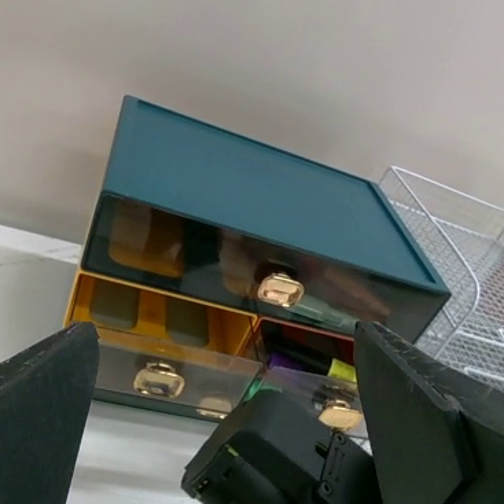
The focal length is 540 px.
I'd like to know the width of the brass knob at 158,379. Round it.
4 cm
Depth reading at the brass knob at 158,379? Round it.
42 cm
